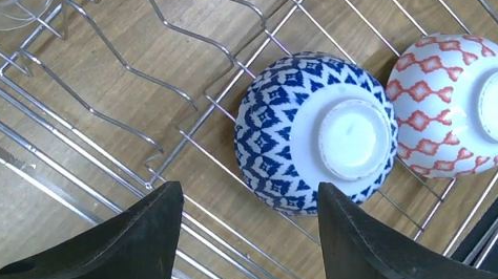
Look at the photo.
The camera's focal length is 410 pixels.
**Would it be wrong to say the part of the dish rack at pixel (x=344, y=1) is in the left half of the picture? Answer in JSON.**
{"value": "yes"}

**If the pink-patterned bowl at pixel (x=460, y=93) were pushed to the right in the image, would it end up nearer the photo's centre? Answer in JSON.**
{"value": "no"}

